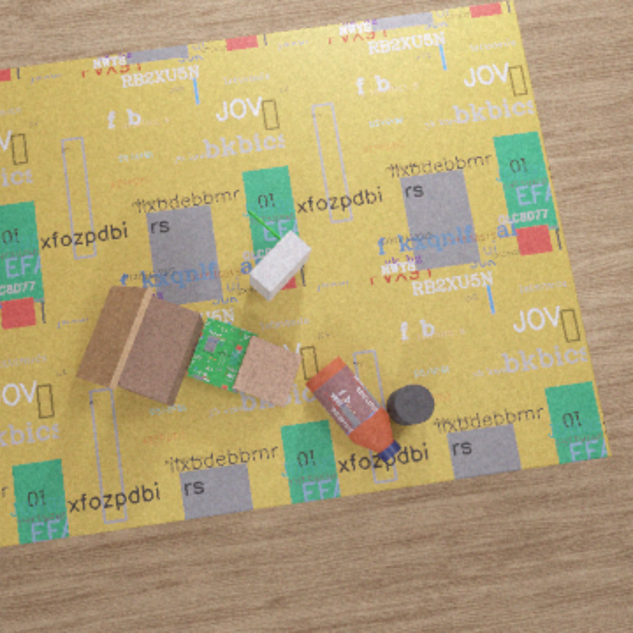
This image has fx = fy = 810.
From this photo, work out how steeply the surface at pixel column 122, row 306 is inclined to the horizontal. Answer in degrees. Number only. 55
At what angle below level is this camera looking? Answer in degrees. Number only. 79
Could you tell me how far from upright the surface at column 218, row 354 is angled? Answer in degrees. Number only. 90
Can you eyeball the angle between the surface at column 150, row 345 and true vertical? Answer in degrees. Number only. 90
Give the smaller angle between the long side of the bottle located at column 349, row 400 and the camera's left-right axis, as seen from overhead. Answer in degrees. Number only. 50
